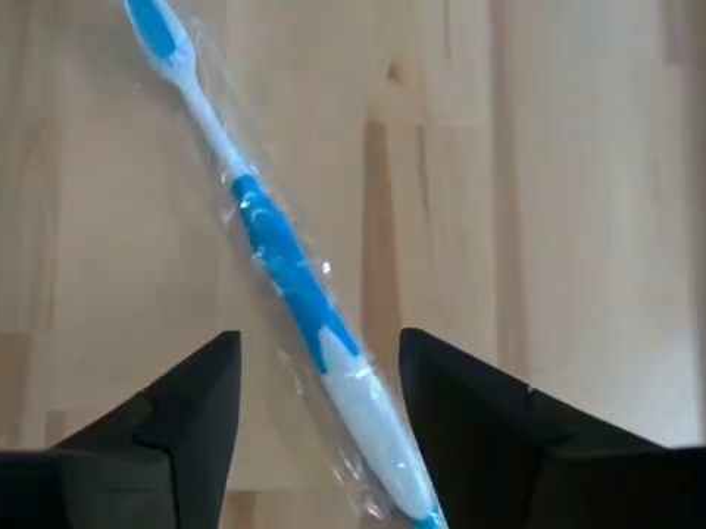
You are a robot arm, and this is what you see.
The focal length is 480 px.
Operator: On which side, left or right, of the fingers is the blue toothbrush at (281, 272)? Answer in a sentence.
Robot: To center on the blue toothbrush at (281, 272), the arm must translate left.
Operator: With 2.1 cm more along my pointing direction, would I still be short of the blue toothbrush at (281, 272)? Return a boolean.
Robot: true
